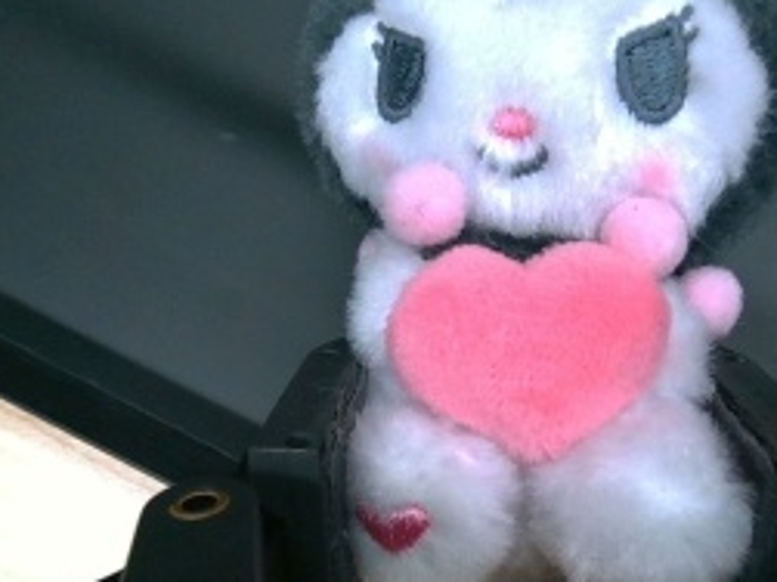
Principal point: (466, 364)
so where's the pink heart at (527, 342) relative to the camera? x, y, z please, in centimetres, axes x right, y down, z forward.
Answer:
(0.6, -0.2, 6.6)
xyz of the plush toy relative to the camera, in centimetres, axes x right, y down, z forward.
Answer:
(0.9, -2.4, 7.0)
